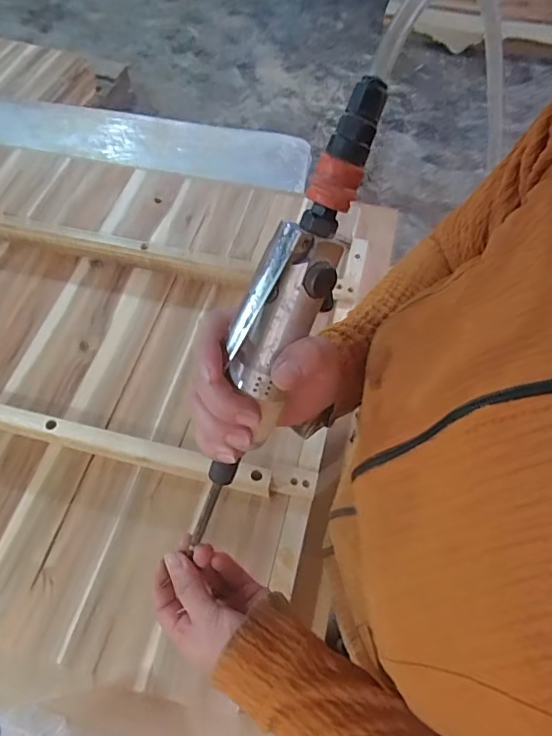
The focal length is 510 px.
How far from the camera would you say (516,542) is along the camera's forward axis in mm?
201

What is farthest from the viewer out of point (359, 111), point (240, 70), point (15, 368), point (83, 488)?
point (240, 70)

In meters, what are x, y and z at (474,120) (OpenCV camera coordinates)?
(0.871, -1.084, 2.224)

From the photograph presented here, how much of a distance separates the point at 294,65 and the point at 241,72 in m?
0.278

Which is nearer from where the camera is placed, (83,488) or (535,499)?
(535,499)

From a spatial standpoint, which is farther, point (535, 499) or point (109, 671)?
point (109, 671)

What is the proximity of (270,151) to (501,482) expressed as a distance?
95.8cm

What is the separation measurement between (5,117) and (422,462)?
1.148 metres

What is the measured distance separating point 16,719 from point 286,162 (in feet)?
3.123

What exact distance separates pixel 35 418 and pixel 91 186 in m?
0.465

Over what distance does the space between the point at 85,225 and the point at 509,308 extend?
0.771 m

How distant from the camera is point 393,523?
260mm

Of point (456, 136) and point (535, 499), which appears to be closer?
point (535, 499)

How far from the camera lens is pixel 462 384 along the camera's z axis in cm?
24.3

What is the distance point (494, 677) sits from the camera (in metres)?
0.199

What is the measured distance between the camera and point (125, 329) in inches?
27.58

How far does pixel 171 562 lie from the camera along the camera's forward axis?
1.226 ft

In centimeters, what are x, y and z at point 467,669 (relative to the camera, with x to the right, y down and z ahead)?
(7.9, 12.5, 20.9)

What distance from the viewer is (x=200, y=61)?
2536 mm

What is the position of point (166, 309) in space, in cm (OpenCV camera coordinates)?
(-15.7, -8.3, 72.1)

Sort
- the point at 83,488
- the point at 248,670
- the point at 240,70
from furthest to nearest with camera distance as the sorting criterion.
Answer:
the point at 240,70, the point at 83,488, the point at 248,670

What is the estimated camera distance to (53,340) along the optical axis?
69.7 centimetres

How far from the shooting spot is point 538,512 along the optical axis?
196mm
